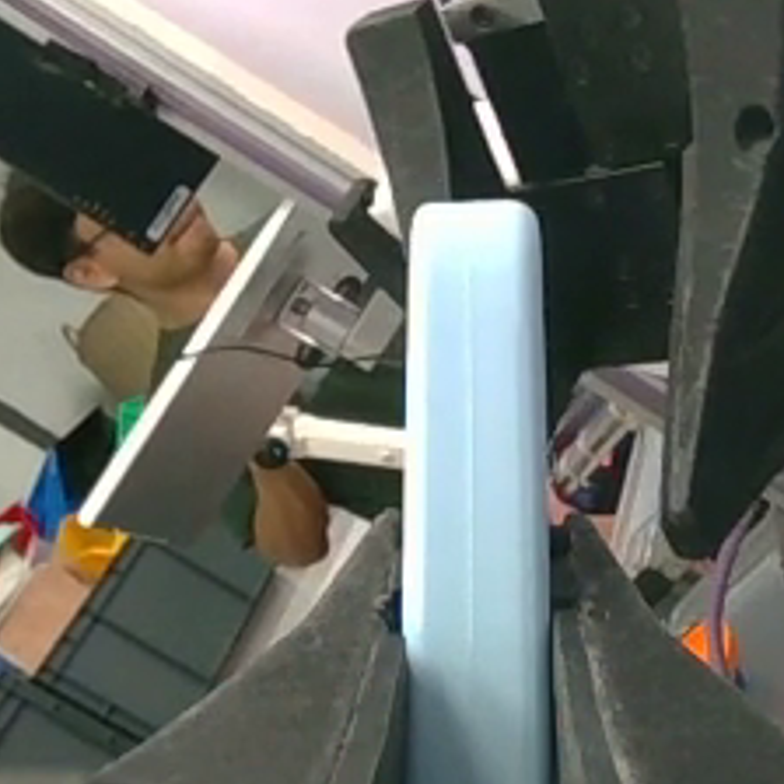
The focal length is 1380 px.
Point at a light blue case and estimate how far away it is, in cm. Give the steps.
Pixel: (474, 519)
Opposite edges: (404, 619), (547, 619)
Apparent span = 547 - 404 = 143 px
Physical span ≈ 1.1 cm
Depth = focal length * physical span / apparent span = 1380 * 1.1 / 143 = 10.6 cm
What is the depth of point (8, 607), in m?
2.488
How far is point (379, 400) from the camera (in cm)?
167.4
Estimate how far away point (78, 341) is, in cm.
328.0
